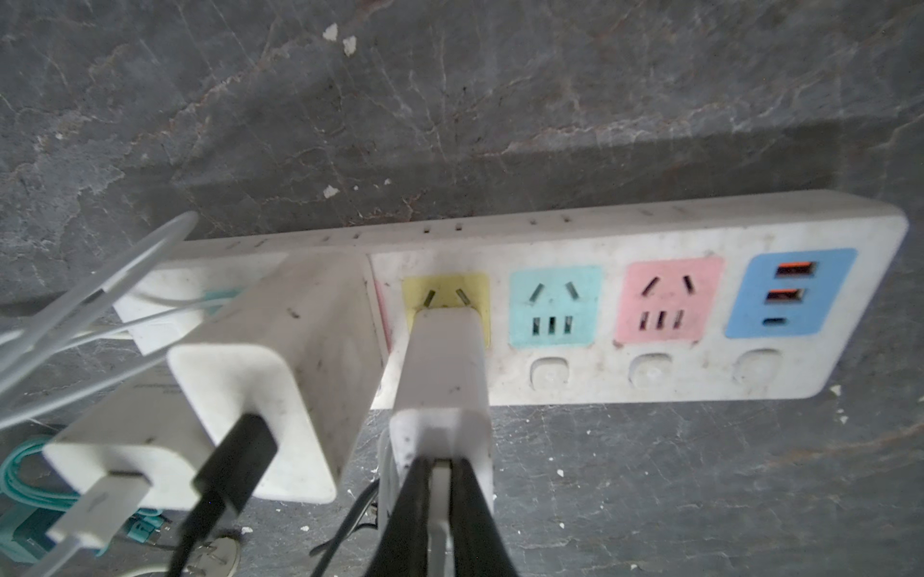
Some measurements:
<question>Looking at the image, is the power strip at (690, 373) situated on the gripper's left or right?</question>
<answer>Right for the power strip at (690, 373).</answer>
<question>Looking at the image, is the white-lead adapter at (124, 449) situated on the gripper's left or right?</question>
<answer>Left for the white-lead adapter at (124, 449).</answer>
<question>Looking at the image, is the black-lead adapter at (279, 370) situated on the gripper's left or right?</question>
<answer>Left for the black-lead adapter at (279, 370).</answer>
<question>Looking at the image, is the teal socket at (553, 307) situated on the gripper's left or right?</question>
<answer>Right for the teal socket at (553, 307).</answer>
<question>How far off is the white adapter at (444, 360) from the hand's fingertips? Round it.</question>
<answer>3 centimeters from the fingertips.</answer>
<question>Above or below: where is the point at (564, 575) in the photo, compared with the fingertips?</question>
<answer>In the photo, the point at (564, 575) is below the fingertips.</answer>
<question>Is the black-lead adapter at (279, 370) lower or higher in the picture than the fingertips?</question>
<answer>The black-lead adapter at (279, 370) is higher in the picture.</answer>
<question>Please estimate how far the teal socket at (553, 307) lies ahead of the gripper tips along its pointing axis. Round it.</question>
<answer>5 centimeters along the approach axis.</answer>
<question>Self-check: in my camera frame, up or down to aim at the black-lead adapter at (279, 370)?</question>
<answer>Up from the camera's view.</answer>
